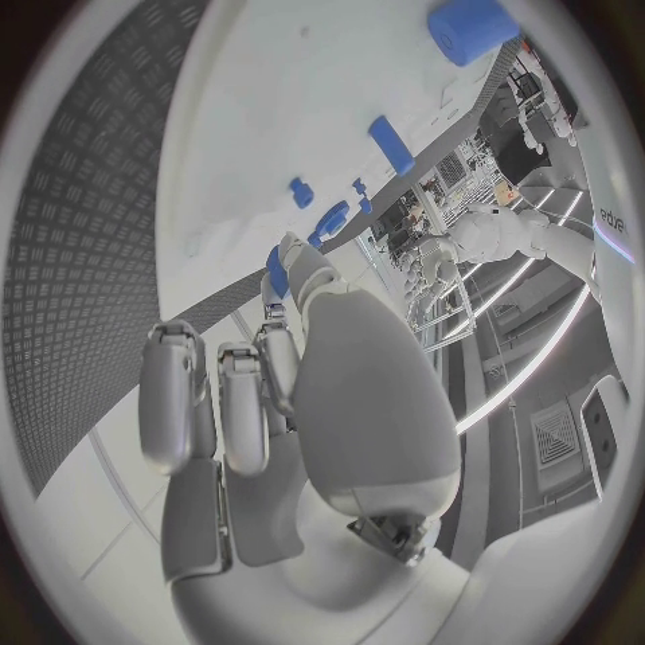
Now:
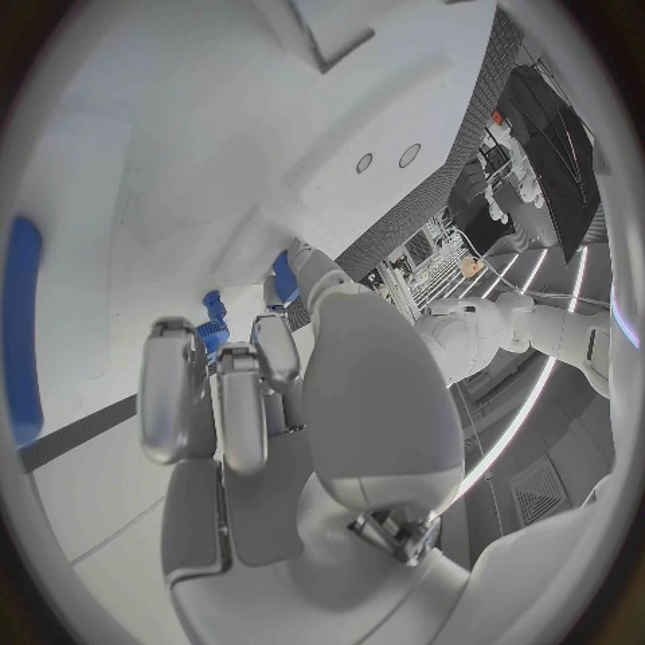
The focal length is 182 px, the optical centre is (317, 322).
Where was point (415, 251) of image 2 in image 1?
[448, 173]
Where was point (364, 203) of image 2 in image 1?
[426, 137]
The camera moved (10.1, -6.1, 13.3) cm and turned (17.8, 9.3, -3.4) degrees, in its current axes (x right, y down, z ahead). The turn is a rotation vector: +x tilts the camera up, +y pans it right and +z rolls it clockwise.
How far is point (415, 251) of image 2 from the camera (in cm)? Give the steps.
Same point in image 1: (448, 173)
Lens distortion: too large to triangulate
Depth ≈ 254.5 cm
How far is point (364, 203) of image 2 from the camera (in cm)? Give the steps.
Same point in image 1: (426, 137)
Lens distortion: too large to triangulate
Depth ≈ 16.0 cm
